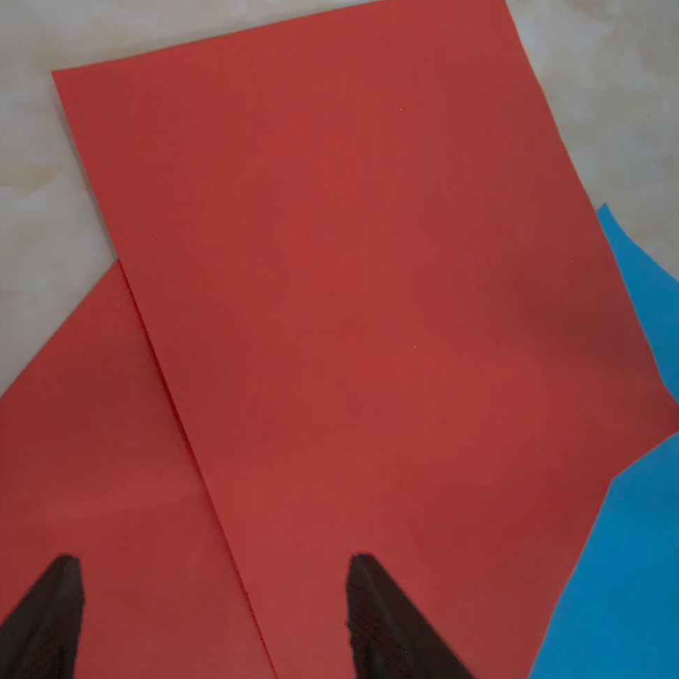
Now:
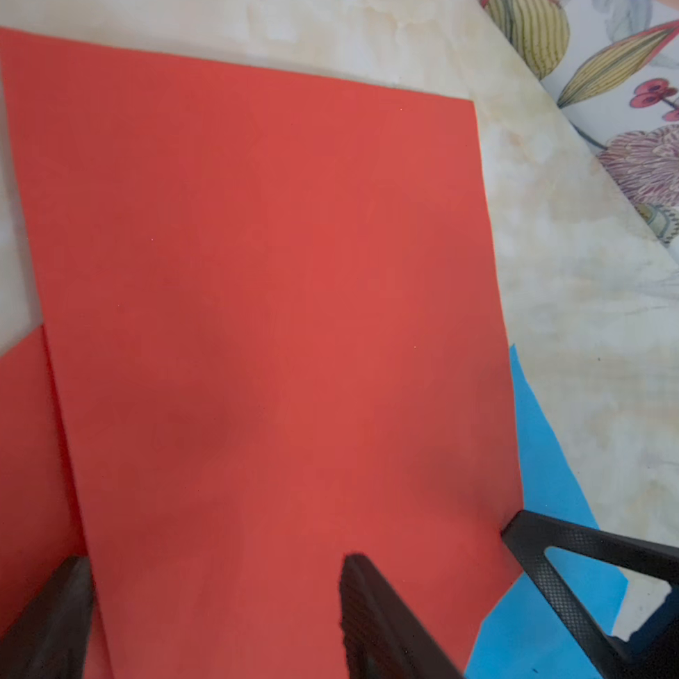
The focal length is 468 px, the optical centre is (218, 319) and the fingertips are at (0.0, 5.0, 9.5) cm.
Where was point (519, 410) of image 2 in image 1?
[631, 272]
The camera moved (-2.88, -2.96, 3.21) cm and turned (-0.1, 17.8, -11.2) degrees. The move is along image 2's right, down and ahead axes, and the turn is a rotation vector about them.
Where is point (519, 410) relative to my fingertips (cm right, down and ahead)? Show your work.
Match in image 1: (631, 272)
Lens distortion: small
Corrected for the turn = (631, 272) rotated by (0.1, -17.8, 11.2) degrees = (424, 334)
Parallax in x = 424 - 519 = -95 px
Pixels from centre = 424 - 218 = 206 px
Depth = (focal length · move right - pixels from centre · move ahead) / parallax = (468 · (-2.88) - 206 · 3.21) / (-95) = (-1347.84 - 661.26) / (-95) = -2009.1 / (-95) = 21.1 cm
Right of the camera ≈ 13.6 cm
Down from the camera ≈ 3.9 cm
From the fingertips = (right, down, depth) - fingertips = (13.6, 3.9, 21.1) - (0.0, 5.0, 9.5) = (13.6, -1.1, 11.6) cm
Between the fingers? no
